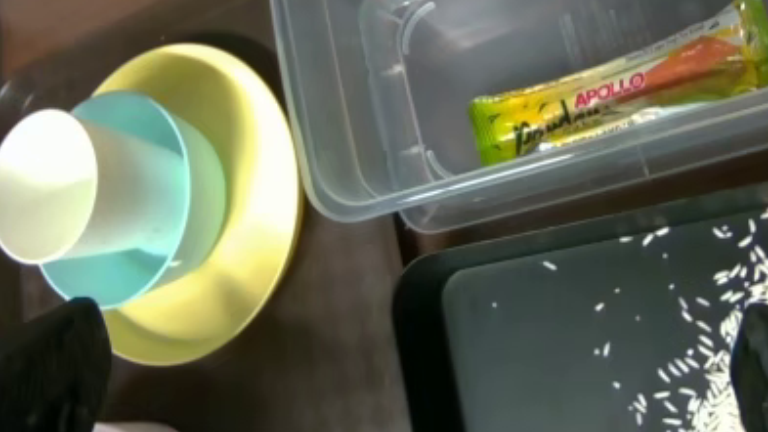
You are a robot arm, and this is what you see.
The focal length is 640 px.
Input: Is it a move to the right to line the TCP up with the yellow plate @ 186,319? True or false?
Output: false
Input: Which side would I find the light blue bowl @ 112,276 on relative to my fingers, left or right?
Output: Easy: left.
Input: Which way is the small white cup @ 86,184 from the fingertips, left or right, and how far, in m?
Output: My estimate is 0.156 meters left.
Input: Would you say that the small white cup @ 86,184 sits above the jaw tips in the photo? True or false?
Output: True.
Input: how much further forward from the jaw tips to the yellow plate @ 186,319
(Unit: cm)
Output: Roughly 21.5 centimeters.
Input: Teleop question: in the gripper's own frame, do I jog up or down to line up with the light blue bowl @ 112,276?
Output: It's down.
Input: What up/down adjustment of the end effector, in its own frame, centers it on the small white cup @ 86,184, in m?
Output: You'd move 0.080 meters down.
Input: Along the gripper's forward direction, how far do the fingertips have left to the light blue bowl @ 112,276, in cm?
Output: 21.2 centimeters more.
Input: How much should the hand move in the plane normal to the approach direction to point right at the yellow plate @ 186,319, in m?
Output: You'd move 0.133 meters left and 0.185 meters down.
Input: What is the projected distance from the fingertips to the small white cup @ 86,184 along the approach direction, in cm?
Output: Approx. 18.9 centimeters.
